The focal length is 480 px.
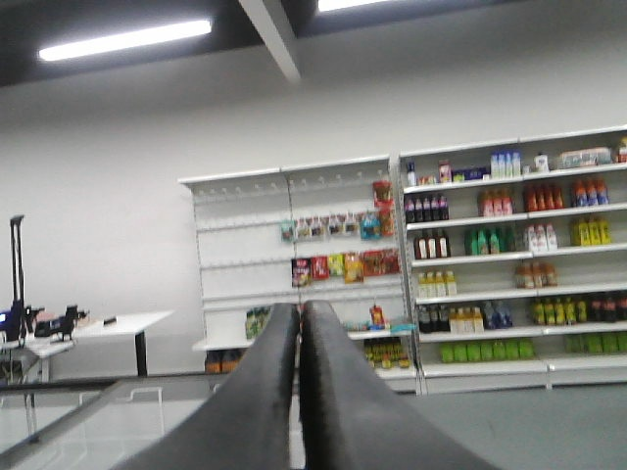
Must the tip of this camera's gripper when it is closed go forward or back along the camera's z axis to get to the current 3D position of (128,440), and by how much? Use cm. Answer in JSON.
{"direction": "forward", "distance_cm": 129.0}

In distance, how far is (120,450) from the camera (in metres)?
1.330

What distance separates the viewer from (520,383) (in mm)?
3761

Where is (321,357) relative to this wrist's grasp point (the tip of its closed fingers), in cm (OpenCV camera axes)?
(0.3, -0.3, -3.1)

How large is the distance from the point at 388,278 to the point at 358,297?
319mm

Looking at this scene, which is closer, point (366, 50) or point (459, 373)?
point (459, 373)

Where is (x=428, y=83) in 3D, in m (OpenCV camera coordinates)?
(1.111, -1.140, 4.261)

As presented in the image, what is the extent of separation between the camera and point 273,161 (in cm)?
452.7

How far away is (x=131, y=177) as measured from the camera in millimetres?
4811

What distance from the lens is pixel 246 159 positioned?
4580 mm

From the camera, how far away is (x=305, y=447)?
105 mm

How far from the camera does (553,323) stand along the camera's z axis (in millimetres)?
3867

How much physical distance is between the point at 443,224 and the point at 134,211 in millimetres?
2930

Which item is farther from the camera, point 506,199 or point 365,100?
point 365,100

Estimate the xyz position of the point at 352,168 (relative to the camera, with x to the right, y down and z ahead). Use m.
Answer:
(0.449, -0.398, 4.298)

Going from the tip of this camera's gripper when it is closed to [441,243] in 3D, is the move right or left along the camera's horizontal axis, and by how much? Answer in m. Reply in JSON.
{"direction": "right", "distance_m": 1.146}

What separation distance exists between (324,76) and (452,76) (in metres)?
1.118

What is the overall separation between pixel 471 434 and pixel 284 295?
1962mm

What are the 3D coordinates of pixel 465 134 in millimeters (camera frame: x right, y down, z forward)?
(1410, -680, 4180)

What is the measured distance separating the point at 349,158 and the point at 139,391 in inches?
116.51

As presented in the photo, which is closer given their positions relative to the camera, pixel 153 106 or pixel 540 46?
pixel 540 46

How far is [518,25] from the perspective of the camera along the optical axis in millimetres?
4145

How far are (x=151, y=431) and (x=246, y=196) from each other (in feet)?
10.409

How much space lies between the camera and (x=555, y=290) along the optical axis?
3.823 metres

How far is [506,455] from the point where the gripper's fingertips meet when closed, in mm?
3180
